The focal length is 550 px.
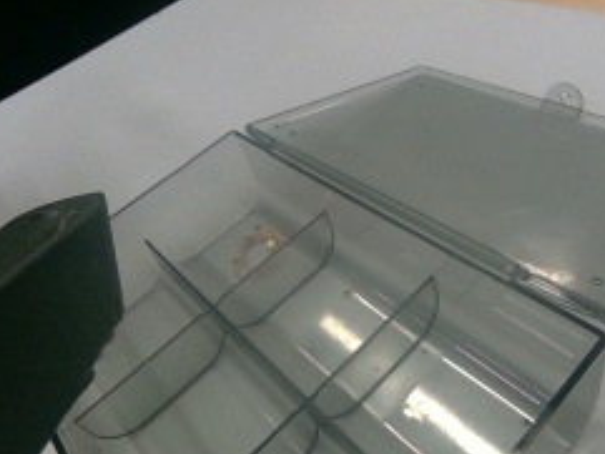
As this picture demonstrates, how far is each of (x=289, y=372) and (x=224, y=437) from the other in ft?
0.105

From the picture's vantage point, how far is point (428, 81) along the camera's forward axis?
0.313 m

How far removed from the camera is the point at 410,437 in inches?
6.91

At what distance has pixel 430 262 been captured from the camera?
0.179 m

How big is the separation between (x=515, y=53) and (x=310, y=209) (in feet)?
0.555

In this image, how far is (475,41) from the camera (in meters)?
0.328

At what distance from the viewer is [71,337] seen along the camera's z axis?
0.076 m

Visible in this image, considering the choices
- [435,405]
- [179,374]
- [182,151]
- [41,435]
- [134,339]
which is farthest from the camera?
[182,151]

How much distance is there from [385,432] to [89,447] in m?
0.114

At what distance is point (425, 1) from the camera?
38.6cm

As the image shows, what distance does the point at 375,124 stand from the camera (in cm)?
30.0

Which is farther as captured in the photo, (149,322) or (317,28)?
(317,28)

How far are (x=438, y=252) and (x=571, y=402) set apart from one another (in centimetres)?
5.9

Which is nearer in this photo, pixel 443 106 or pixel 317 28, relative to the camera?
pixel 443 106

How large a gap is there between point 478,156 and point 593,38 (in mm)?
114

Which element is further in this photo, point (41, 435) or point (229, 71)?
point (229, 71)

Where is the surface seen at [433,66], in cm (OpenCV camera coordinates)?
(7.9, -9.7, 32.3)

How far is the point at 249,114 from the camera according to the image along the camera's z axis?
0.348 metres

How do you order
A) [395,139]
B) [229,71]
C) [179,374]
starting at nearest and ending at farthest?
[179,374]
[395,139]
[229,71]

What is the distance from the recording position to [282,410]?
0.197 meters

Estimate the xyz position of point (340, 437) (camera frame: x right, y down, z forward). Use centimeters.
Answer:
(1.2, 6.5, 16.9)

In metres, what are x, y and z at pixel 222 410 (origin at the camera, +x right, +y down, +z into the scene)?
(-0.029, 0.067, 0.205)

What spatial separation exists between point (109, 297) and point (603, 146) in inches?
9.00
